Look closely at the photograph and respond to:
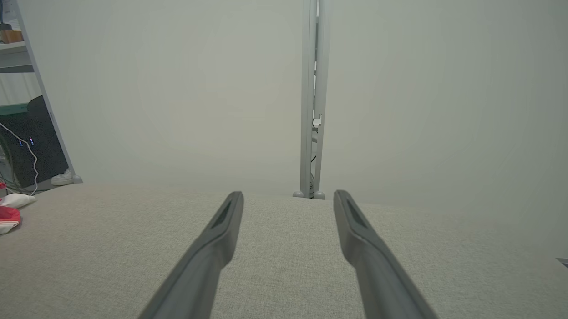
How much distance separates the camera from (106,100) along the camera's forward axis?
2.536ft

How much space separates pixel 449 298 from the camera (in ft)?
0.780

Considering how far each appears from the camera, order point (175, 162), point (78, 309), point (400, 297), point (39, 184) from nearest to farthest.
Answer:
point (400, 297)
point (78, 309)
point (175, 162)
point (39, 184)

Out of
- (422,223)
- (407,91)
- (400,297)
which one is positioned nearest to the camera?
(400,297)

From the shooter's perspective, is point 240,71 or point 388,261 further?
point 240,71

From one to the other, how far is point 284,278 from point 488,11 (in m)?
0.736

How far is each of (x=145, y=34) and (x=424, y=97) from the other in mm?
837

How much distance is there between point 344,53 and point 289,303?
598 mm

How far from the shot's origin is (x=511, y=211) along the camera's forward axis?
65.6 cm

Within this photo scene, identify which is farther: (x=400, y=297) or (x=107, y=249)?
(x=107, y=249)

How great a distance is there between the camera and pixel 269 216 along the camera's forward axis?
39.0 centimetres

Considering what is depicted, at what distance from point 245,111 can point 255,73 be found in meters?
0.116

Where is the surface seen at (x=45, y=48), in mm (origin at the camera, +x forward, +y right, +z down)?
(735, -834, -387)

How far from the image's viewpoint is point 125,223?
1.198ft

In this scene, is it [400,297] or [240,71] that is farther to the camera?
[240,71]

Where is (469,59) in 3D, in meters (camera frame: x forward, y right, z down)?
(0.547, 0.469, -0.253)

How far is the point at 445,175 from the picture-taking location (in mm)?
660

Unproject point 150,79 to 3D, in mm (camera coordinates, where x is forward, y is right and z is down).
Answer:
(719, -432, -261)

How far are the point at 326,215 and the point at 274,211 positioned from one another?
0.310 ft

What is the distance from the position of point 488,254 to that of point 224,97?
703 mm

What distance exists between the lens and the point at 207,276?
0.223ft

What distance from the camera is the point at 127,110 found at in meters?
0.774

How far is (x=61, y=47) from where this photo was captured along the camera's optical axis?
72.4 centimetres
